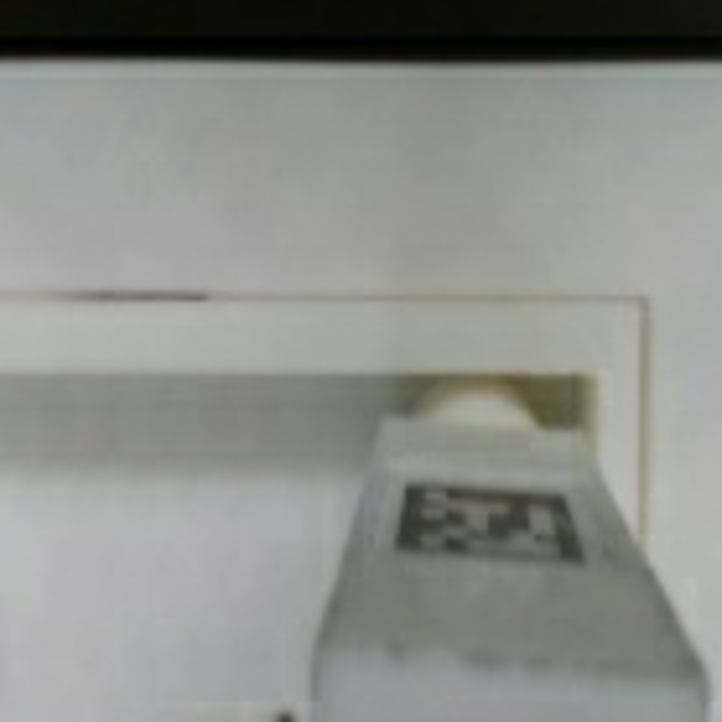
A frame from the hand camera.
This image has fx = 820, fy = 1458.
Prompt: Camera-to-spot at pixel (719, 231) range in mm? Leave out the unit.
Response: 118

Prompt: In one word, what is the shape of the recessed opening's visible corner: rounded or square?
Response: Square

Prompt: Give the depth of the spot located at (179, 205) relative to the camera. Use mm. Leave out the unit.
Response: 128

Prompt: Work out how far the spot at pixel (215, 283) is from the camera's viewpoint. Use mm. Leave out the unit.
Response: 129

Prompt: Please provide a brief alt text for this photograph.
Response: Gripper with patterned marker near a white recess

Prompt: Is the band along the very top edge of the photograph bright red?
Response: No, the band is black.

